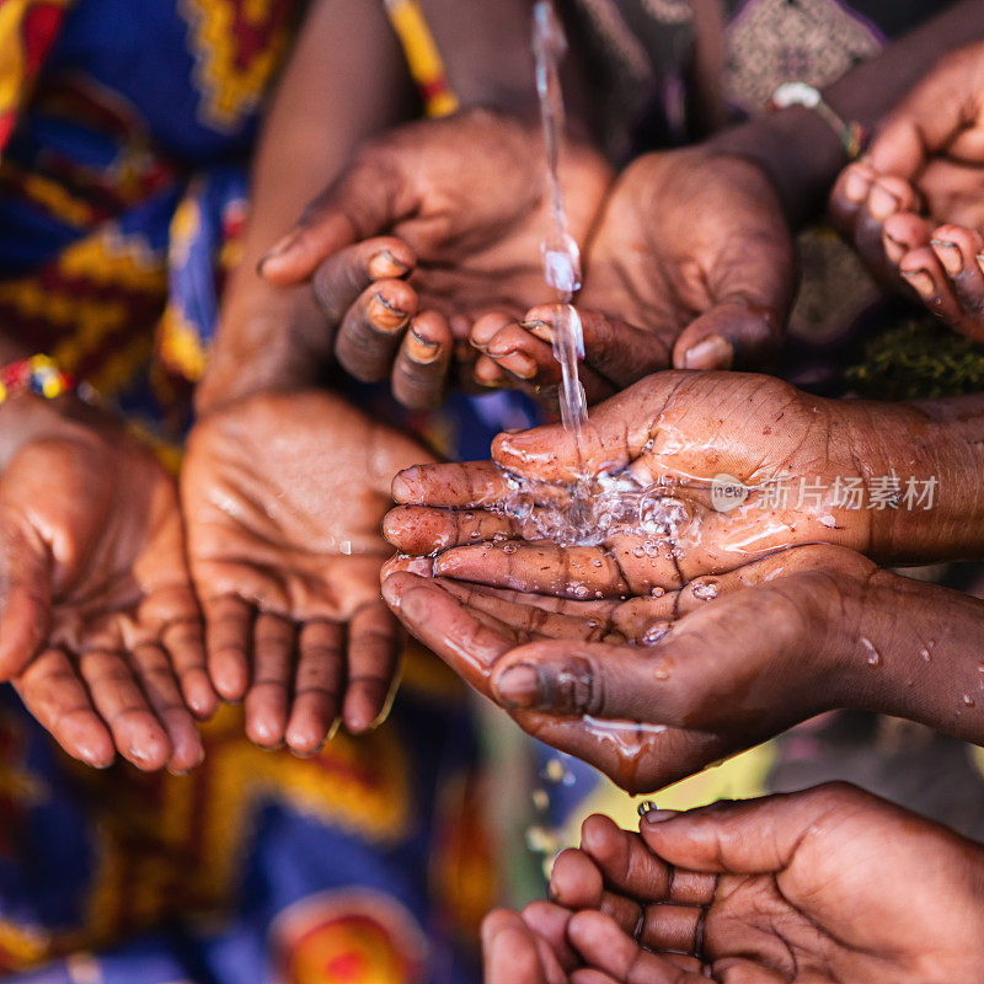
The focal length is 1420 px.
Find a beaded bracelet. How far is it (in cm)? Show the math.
Location: (825, 113)
Endpoints: (781, 85), (864, 146)
Apparent size = sqrt((864 - 781)^2 + (146 - 85)^2) = 103 px
Real size: about 3.8 cm
Depth = focal length * real size / apparent size = 1420 * 3.8 / 103 = 52.4 cm
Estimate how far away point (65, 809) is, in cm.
51.1
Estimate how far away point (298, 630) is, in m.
0.453
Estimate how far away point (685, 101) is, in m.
0.575
